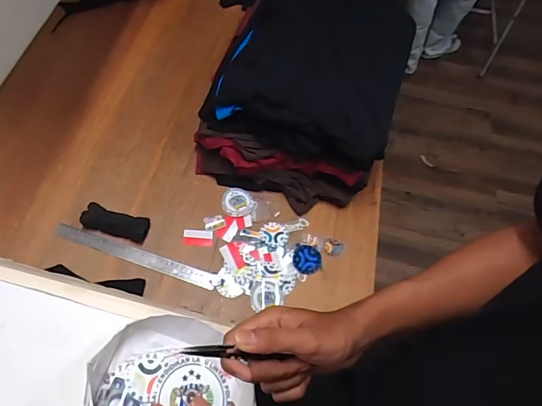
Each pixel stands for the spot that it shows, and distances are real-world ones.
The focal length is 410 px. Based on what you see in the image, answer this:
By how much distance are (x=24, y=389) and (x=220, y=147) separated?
506mm

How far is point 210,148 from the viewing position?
31.51 inches

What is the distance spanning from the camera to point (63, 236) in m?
0.757

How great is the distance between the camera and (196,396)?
31.9 cm

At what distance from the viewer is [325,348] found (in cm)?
35.9

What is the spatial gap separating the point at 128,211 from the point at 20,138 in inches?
12.57

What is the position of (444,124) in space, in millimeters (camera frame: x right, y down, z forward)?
(827, -376, 2050)

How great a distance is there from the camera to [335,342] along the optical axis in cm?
36.6

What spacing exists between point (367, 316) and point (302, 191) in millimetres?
453

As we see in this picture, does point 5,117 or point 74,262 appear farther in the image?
point 5,117

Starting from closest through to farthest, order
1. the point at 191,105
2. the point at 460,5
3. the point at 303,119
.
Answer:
the point at 303,119 < the point at 191,105 < the point at 460,5

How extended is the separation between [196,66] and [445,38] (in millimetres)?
1715

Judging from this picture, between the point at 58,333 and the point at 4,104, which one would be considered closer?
the point at 58,333

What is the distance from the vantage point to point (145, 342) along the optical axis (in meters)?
0.525

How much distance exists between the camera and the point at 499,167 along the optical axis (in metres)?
1.955

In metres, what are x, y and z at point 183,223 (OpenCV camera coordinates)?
(-0.176, 0.040, 0.806)

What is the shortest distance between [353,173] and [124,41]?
666 mm

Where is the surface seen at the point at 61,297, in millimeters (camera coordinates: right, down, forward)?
(-288, 130, 543)

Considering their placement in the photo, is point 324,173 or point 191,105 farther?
point 191,105

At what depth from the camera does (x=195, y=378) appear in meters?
0.326

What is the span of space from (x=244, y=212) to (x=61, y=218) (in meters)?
0.359

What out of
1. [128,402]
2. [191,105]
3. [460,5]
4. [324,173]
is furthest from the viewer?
[460,5]

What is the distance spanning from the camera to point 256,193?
0.846 metres
